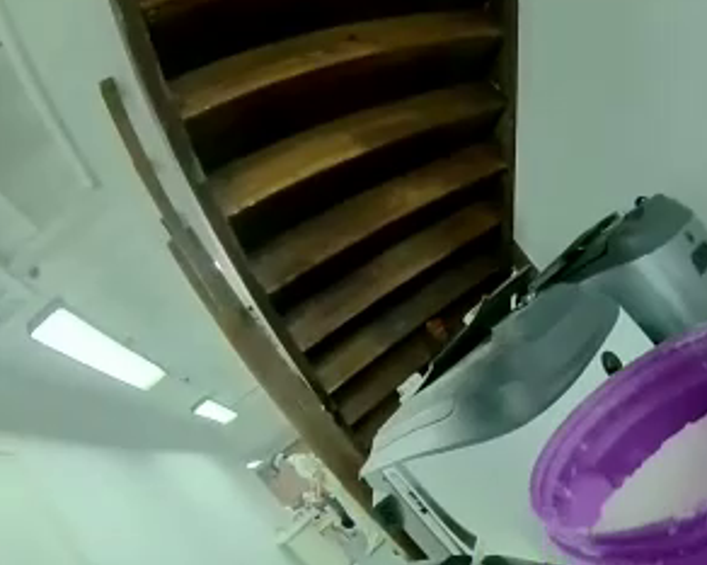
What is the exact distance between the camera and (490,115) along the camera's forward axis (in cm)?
145.8

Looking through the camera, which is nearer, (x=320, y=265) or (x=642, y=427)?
(x=642, y=427)

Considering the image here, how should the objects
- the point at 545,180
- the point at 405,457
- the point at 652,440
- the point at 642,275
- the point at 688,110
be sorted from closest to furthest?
the point at 652,440, the point at 405,457, the point at 642,275, the point at 688,110, the point at 545,180

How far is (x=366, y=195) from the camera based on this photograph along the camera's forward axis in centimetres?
145.8

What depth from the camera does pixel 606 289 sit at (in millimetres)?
840

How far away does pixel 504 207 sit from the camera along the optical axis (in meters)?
1.685

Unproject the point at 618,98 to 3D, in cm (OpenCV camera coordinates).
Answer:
(85.9, -72.0, 106.1)

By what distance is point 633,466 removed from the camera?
15.6 cm

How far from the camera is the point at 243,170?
47.95 inches

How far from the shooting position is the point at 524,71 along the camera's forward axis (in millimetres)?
1305

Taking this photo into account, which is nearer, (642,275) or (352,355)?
(642,275)

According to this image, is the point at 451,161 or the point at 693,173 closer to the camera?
the point at 693,173

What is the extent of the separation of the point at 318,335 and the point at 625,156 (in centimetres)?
133.0

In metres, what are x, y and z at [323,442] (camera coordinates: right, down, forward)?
(-0.152, 0.645, 1.463)

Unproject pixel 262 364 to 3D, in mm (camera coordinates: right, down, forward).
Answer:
(-397, 337, 1607)

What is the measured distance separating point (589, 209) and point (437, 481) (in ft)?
4.366

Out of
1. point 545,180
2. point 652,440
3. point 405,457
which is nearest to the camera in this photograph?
point 652,440

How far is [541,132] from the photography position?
136.6 centimetres

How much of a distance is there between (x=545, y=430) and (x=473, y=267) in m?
1.412

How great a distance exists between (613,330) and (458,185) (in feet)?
3.705

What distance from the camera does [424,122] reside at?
4.460ft

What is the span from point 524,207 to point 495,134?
1.164 ft

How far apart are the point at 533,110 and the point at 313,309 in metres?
1.163
